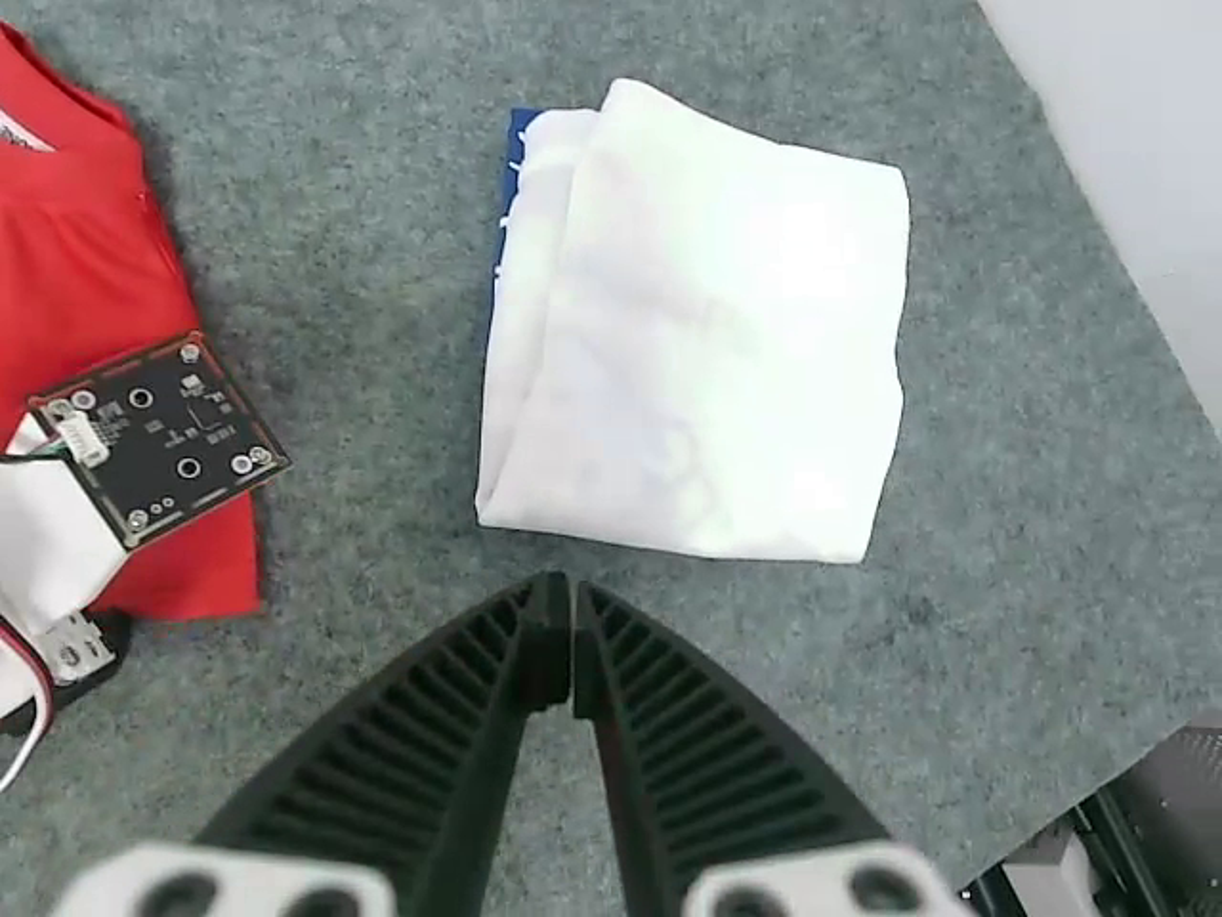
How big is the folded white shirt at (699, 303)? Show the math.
Real size ≈ 16.1 cm
Endpoints: (680, 553), (714, 118)
Size in pixels = √((714 - 680)² + (553 - 118)²) = 436 px
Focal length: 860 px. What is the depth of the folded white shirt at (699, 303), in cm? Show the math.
Distance = focal length × real size / size in pixels = 860 × 16.1 / 436 = 31.8 cm
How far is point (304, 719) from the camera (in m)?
0.299
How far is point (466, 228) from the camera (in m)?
0.350
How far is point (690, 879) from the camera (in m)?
0.079
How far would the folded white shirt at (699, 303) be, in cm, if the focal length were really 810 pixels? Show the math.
Distance = focal length × real size / size in pixels = 810 × 16.1 / 436 = 29.9 cm
